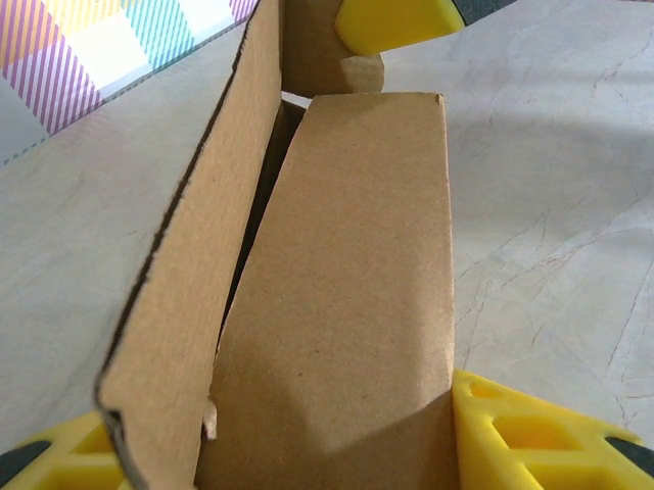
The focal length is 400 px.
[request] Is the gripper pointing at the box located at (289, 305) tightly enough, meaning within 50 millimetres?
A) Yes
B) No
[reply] A
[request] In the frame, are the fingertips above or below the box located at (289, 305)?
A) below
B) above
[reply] A
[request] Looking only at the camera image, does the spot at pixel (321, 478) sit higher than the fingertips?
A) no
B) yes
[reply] A
